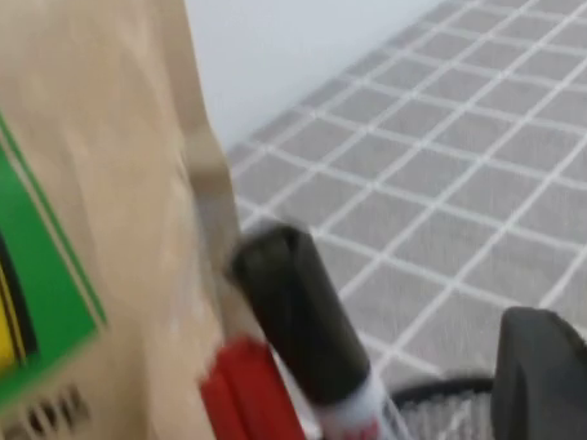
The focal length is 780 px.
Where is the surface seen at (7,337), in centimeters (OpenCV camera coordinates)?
(-4.8, 2.0, 13.3)

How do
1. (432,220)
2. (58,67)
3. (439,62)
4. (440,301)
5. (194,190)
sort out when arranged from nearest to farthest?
(58,67) → (194,190) → (440,301) → (432,220) → (439,62)

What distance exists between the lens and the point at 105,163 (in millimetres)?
147

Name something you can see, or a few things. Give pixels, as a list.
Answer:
- red pen [257, 426]

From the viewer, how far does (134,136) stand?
0.509ft

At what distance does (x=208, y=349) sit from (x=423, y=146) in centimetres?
28.5

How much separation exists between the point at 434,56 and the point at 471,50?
2.6 centimetres

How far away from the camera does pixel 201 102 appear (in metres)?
0.184

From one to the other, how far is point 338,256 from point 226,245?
18.6cm

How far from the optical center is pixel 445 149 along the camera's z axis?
1.458 feet

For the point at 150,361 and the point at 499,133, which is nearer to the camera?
the point at 150,361

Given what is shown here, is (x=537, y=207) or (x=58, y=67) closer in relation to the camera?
(x=58, y=67)

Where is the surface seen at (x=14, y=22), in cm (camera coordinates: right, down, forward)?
(-4.6, -3.3, 13.1)

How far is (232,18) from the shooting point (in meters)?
0.454

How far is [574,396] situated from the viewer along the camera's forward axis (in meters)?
0.085

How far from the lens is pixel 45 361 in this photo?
5.46 inches

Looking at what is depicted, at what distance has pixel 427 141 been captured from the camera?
45.4cm

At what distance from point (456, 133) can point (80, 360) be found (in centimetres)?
34.7
